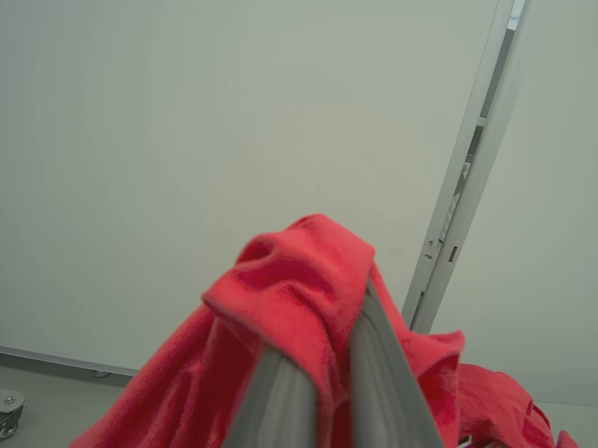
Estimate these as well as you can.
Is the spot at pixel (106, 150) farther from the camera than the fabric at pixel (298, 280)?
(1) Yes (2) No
(1) Yes
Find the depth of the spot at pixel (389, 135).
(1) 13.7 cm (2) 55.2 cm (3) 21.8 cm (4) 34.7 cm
(2) 55.2 cm
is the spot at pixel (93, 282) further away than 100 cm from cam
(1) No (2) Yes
(1) No
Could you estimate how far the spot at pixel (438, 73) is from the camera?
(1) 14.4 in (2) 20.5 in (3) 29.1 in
(2) 20.5 in
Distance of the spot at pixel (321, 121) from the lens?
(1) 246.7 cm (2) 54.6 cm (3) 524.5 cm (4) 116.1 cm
(2) 54.6 cm
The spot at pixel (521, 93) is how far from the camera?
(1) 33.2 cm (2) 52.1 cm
(2) 52.1 cm
